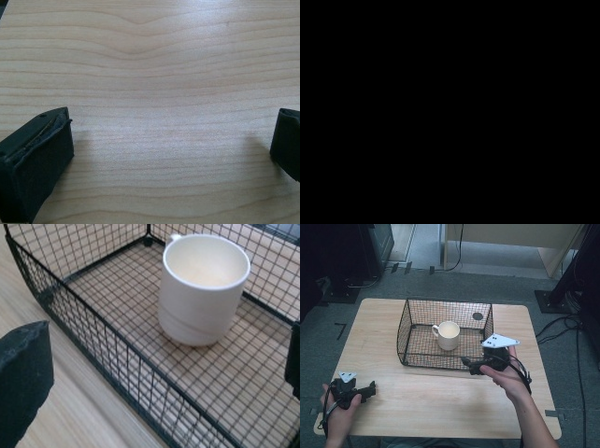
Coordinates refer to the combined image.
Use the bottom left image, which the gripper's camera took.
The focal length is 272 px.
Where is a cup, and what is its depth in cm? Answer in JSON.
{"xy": [203, 288], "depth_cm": 22.6}
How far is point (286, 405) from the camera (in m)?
0.26
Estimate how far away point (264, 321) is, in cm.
32.5
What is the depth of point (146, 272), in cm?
38.2
